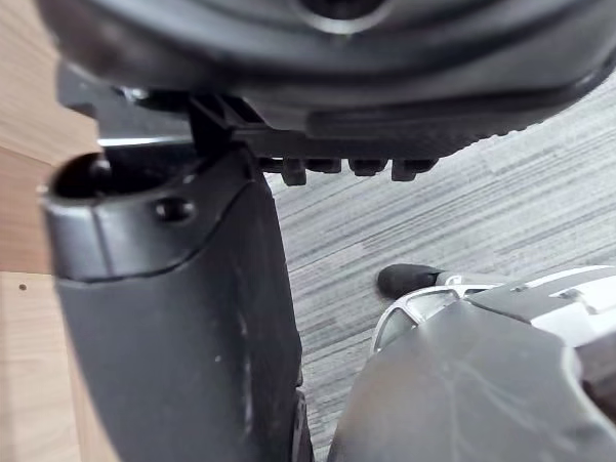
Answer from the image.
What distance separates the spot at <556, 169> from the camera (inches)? About 19.7 in from the camera.
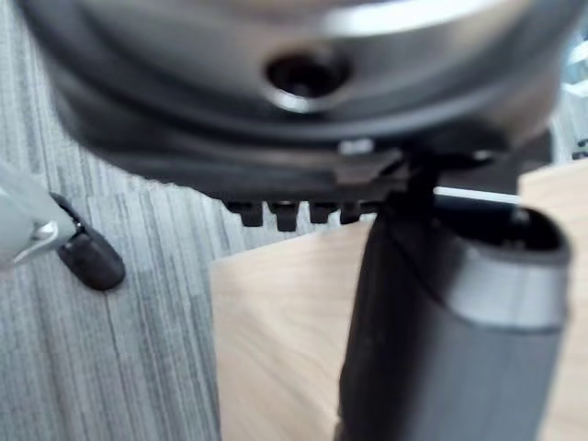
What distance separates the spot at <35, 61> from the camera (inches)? About 18.2 in from the camera.
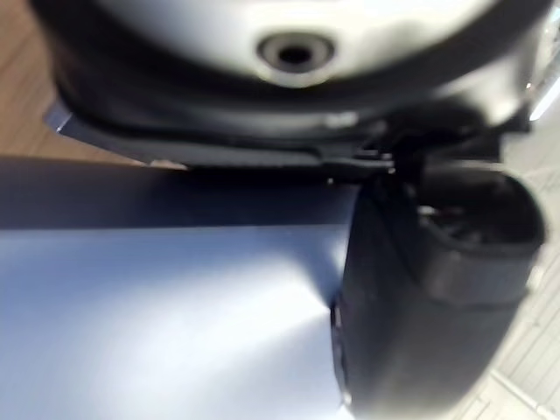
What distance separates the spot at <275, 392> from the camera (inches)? About 3.7 in from the camera.
